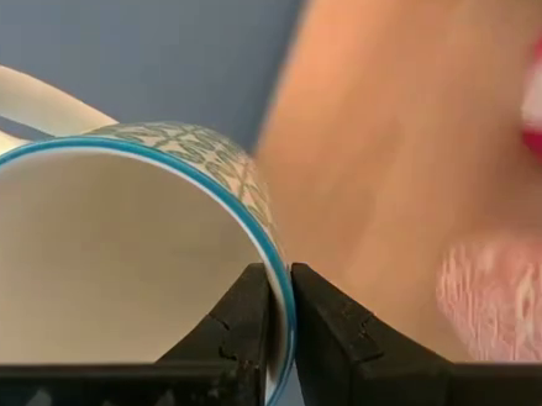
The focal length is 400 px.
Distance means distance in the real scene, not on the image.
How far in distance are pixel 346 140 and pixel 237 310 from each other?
15.7 cm

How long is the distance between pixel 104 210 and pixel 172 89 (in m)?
0.146

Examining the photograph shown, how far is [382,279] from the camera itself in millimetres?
235

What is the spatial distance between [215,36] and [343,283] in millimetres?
169

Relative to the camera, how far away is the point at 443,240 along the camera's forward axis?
237mm

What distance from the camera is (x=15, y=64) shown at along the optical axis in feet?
0.760

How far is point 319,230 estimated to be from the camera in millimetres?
223

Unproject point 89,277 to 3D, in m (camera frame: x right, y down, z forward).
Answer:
(-0.059, 0.024, 0.125)

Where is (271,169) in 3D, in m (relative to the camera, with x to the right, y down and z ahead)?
(0.000, -0.017, 0.211)

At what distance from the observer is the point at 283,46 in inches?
10.08

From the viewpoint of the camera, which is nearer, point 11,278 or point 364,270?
point 11,278

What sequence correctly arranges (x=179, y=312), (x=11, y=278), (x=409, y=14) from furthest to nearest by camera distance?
(x=409, y=14)
(x=179, y=312)
(x=11, y=278)

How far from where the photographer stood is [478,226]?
0.783 feet

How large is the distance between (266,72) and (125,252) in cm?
16.7

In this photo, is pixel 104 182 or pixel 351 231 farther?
pixel 351 231

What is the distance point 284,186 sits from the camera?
21.4 cm

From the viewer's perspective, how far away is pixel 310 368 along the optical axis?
79 mm

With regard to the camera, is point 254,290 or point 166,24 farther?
point 166,24

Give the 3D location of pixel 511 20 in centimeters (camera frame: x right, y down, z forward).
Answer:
(12.3, -9.3, 21.4)

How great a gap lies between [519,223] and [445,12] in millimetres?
126

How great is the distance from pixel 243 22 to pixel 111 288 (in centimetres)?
18.9

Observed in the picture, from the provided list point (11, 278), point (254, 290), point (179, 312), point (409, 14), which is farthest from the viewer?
point (409, 14)

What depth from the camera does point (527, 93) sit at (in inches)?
8.45
